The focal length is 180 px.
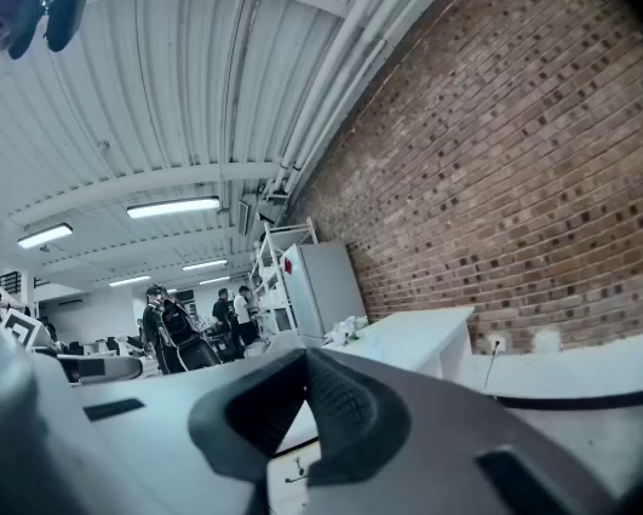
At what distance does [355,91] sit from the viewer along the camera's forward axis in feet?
4.38

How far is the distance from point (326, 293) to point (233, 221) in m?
3.03

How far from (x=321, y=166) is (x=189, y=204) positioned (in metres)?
1.79

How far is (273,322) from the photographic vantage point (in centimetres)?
294.3

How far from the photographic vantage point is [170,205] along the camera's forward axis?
1858 millimetres

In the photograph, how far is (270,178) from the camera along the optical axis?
250.6 centimetres

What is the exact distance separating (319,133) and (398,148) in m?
0.88

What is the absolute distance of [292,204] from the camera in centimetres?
308.3

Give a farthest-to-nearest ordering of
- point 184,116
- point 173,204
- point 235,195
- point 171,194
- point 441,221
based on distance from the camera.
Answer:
point 235,195 > point 171,194 > point 173,204 > point 184,116 > point 441,221

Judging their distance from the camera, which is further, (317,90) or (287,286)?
(287,286)

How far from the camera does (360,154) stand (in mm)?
1579

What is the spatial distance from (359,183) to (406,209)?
1.866 feet

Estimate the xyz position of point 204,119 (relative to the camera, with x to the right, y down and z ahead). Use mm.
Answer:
(-1178, -1431, 1391)

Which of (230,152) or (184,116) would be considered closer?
(184,116)

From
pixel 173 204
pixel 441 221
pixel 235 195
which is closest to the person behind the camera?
pixel 441 221

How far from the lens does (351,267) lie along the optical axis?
1861mm

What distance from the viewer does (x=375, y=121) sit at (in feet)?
4.38

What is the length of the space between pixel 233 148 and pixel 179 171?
2.430 feet

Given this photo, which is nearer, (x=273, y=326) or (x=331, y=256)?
(x=331, y=256)

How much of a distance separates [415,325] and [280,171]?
6.933 feet

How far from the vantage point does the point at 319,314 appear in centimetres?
154.8

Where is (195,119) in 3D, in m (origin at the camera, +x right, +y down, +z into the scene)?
(-1.270, -1.439, 1.365)

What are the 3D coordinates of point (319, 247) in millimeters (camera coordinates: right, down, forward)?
(-23, -93, 1751)
